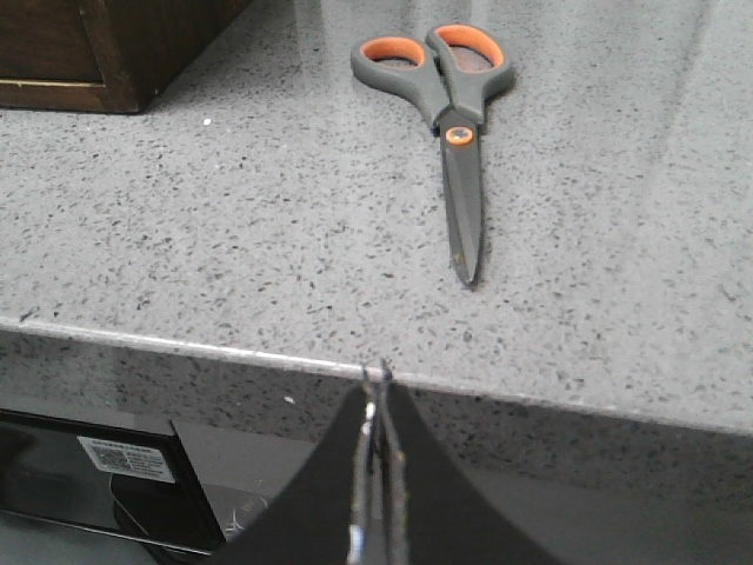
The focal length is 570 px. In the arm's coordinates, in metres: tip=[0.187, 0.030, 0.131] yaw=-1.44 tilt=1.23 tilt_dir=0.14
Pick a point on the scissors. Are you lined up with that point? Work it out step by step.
Scissors: at (451, 94)
Going straight down, the gripper lands at: (389, 488)
Gap right in the image ≈ 0.035 m
Gap up in the image ≈ 0.183 m
Image right, in the arm's axes = (cos(yaw), sin(yaw)) = (cos(-1.44), sin(-1.44)) = (0.130, -0.991)
Image up, in the arm's axes = (-sin(yaw), cos(yaw)) = (0.991, 0.130)
Move = gap right * image right + gap up * image up = 0.035 * (0.130, -0.991) + 0.183 * (0.991, 0.130) = (0.186, -0.011) m
Goal = tip + move = (0.187, 0.030) + (0.186, -0.011) = (0.373, 0.019) m
Length of the move = sqrt(0.186^2 + (-0.011)^2) = 0.186 m
Lined up (within 0.02 m)? 0.186 >= 0.02, so no
